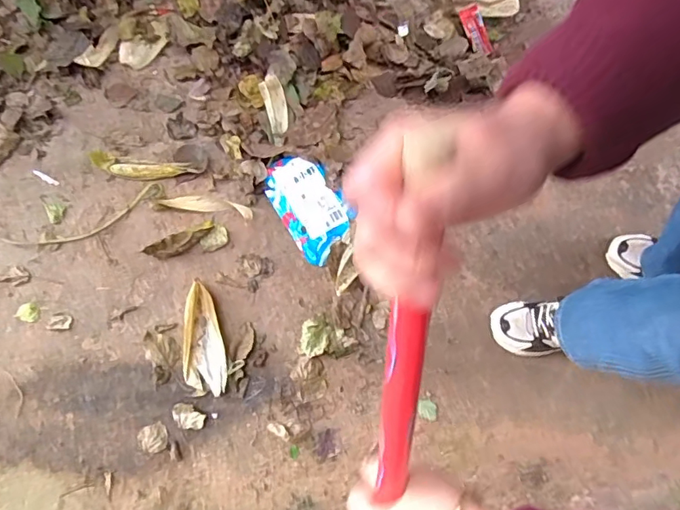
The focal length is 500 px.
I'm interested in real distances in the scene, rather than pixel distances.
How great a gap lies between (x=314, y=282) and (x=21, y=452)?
60.3 cm

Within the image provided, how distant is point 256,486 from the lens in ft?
2.931

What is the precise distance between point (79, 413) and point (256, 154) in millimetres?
584

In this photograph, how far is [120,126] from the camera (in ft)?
3.378

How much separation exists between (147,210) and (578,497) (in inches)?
38.97

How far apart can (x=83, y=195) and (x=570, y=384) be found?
1.038 meters

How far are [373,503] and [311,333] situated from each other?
0.558 metres

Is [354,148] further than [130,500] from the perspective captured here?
Yes

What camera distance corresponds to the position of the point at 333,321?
95.0 centimetres

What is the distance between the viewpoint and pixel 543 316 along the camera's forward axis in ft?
3.061

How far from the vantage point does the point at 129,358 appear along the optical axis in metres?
0.937

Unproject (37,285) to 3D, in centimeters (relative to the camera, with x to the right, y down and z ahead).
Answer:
(-58.0, 5.8, 96.2)

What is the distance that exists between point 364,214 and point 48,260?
948 mm

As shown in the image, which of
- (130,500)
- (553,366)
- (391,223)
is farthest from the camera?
(553,366)

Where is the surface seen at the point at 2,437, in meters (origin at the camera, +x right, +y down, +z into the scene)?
(-0.605, 0.327, 0.899)

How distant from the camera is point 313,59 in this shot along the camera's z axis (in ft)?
3.370

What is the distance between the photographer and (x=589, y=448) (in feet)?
3.168

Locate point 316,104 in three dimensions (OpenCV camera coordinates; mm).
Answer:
(-48, -307, 1024)

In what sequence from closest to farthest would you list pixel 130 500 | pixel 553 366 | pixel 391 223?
pixel 391 223 → pixel 130 500 → pixel 553 366

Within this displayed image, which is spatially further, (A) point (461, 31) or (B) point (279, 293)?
(A) point (461, 31)

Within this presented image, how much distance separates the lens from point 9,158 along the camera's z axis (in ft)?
3.334

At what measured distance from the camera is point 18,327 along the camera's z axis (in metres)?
0.943

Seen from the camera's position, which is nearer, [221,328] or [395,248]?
[395,248]
